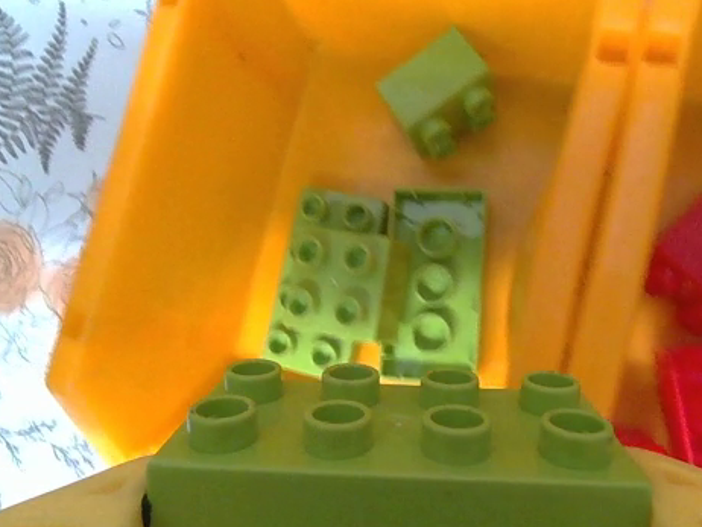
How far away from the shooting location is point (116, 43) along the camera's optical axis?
25.9cm

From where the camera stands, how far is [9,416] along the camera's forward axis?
25.0 centimetres

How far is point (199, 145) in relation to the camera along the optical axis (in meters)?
0.174

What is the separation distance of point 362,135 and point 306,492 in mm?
163

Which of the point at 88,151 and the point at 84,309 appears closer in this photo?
the point at 84,309

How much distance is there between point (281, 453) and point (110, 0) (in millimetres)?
250

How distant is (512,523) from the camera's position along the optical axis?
0.071m

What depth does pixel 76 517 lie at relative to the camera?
7.3 cm

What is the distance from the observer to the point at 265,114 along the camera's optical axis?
20.4cm

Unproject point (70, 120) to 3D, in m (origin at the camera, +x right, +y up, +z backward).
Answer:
(-0.121, 0.062, -0.260)

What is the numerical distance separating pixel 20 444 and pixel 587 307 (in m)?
0.232

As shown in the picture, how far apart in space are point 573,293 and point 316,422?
0.067 metres

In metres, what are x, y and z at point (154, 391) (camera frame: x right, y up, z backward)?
(-0.059, -0.038, -0.181)

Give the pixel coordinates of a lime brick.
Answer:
(401, 520)

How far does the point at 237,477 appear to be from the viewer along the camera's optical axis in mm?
75

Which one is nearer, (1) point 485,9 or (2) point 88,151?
(1) point 485,9

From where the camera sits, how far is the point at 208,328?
20.2 centimetres

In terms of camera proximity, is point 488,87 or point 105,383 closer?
point 105,383
